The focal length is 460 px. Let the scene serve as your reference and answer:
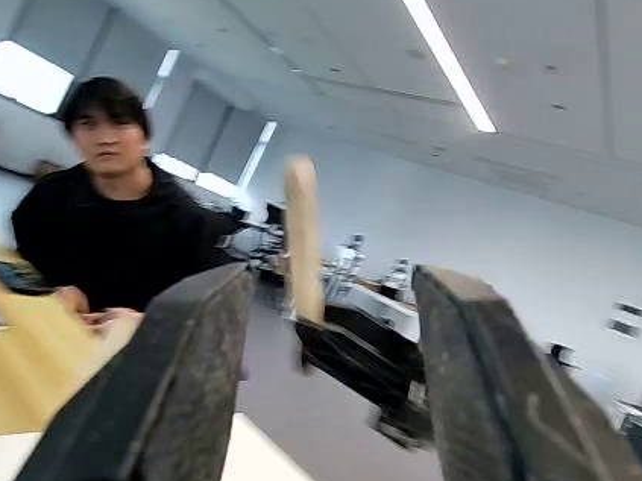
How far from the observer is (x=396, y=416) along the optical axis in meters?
0.243

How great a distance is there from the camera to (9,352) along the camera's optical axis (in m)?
0.643

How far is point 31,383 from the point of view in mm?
599

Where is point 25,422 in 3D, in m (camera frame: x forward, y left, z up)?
(0.523, 0.332, -0.204)

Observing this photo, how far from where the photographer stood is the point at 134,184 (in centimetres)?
114.2

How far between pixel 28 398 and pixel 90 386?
0.629 meters

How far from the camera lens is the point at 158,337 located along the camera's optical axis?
0.219ft

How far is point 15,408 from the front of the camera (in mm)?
539

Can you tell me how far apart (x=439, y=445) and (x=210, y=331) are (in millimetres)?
45

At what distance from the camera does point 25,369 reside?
62.4 centimetres

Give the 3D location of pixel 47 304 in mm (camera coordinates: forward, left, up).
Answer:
(849, 500, -117)

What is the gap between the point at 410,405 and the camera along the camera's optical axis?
0.237 m

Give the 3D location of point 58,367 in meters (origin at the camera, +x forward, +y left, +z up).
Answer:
(0.666, 0.377, -0.183)

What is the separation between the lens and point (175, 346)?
6.5cm
